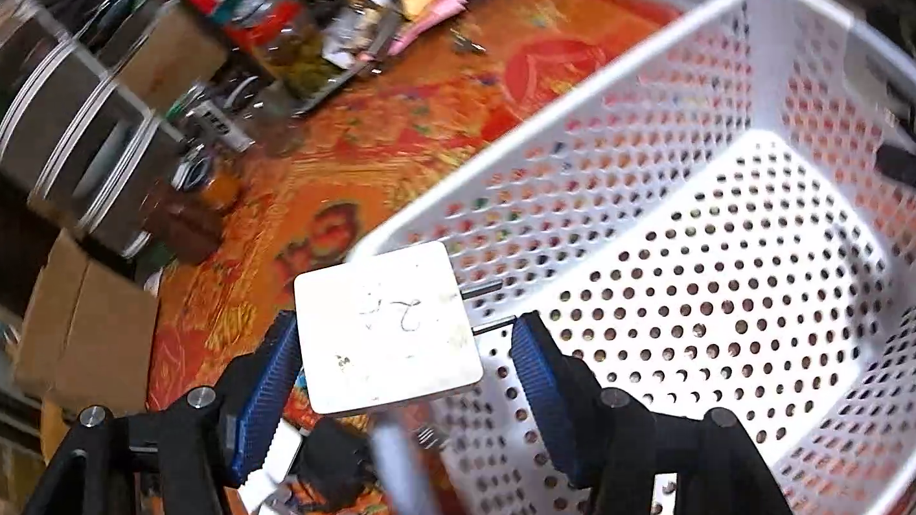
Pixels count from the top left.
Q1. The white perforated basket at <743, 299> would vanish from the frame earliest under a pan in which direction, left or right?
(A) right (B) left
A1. B

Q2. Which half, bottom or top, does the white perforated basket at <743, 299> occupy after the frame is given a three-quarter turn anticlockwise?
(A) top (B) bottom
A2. B

